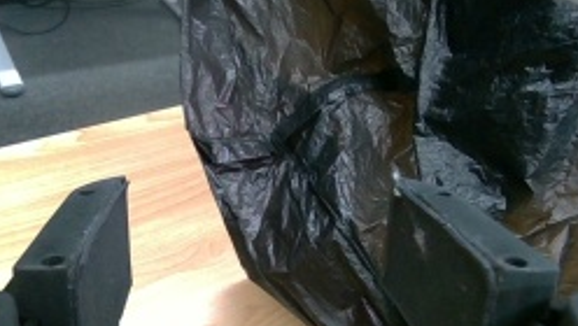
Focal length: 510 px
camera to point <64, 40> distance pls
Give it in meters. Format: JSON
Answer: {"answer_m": 1.700}
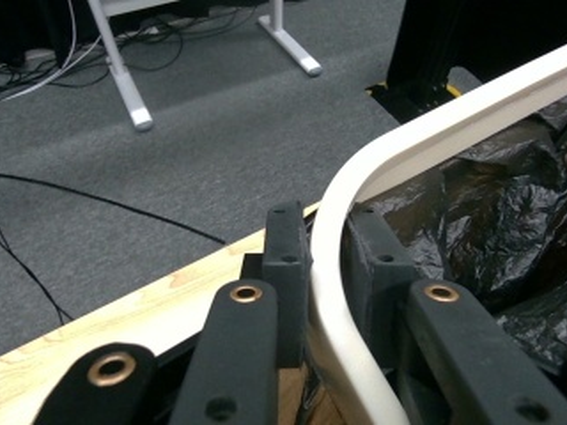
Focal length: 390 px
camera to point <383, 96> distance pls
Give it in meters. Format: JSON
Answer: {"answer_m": 1.569}
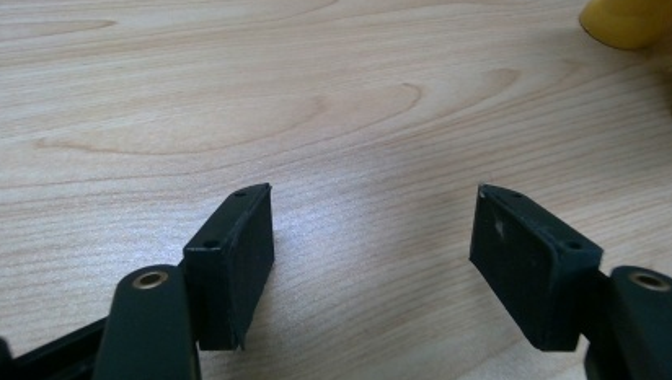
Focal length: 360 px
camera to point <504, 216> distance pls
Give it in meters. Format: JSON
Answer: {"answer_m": 0.081}
